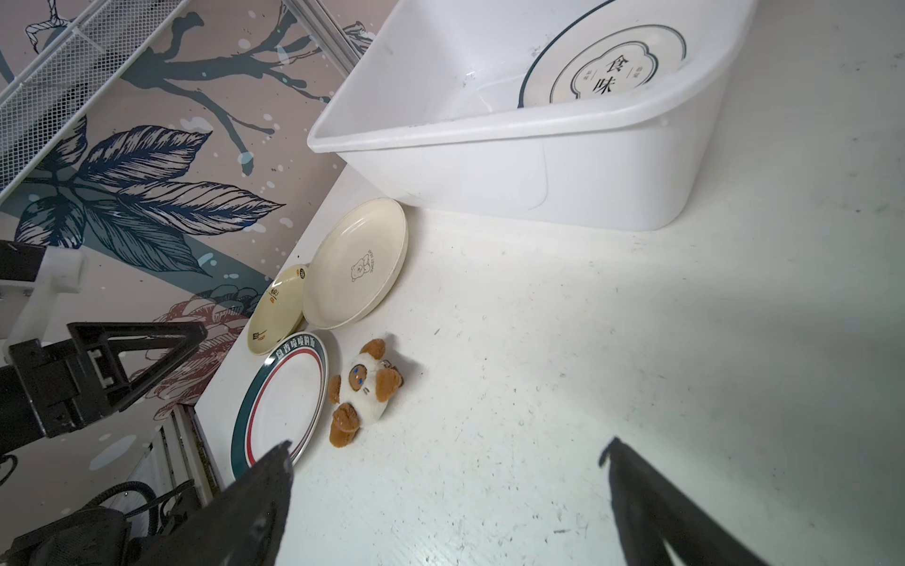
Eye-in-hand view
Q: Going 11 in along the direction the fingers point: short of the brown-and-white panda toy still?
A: no
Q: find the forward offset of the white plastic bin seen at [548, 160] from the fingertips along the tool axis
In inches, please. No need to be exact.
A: ~7 in
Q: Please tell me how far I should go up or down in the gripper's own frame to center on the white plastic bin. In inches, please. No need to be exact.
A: up: 2 in
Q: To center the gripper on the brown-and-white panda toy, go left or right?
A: left
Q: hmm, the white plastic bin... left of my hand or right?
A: right
